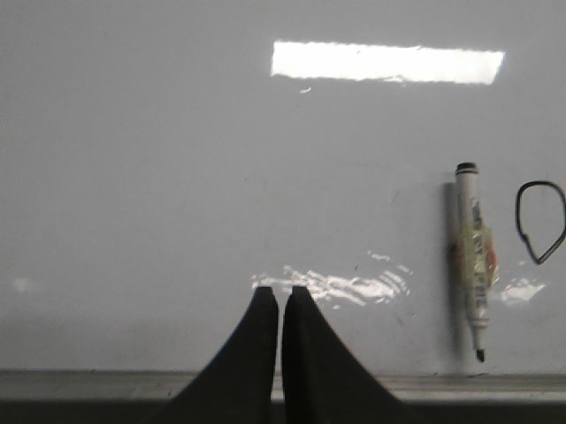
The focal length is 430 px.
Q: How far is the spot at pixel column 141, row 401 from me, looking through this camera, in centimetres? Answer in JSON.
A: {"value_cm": 27.5}
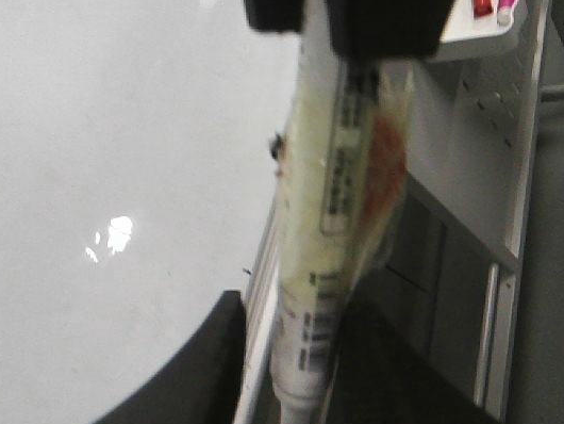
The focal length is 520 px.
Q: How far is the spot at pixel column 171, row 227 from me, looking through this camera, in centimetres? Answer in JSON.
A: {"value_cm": 26.7}
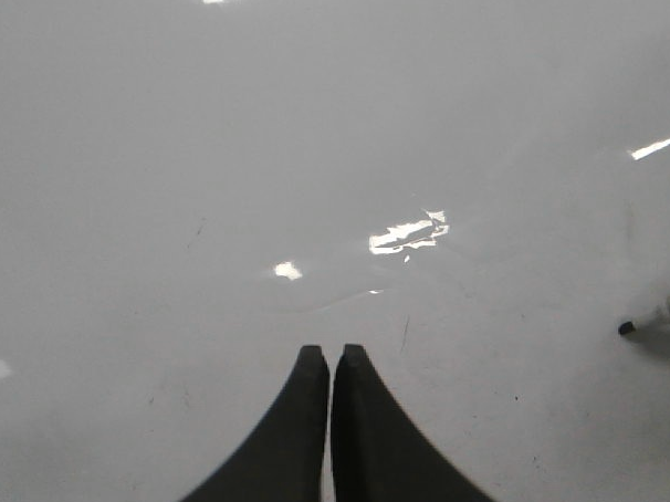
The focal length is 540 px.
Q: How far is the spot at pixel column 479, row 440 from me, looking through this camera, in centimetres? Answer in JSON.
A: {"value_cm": 25.1}
